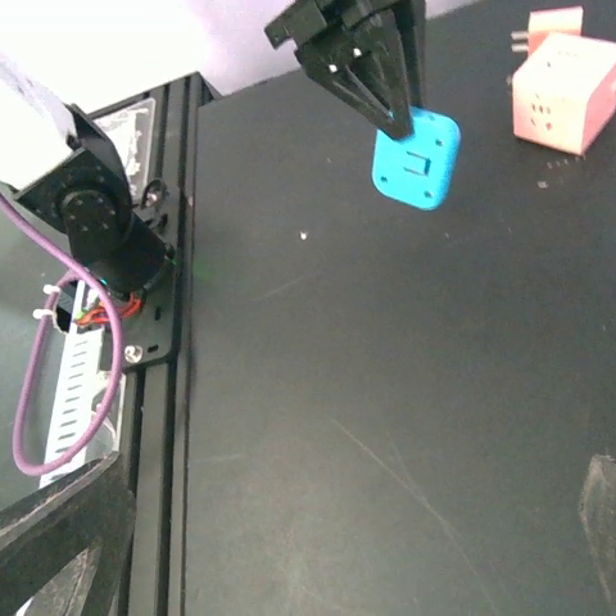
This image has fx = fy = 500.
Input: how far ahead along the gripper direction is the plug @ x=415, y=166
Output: 0.293 metres
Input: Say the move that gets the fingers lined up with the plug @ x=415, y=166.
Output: right 0.043 metres, then up 0.008 metres
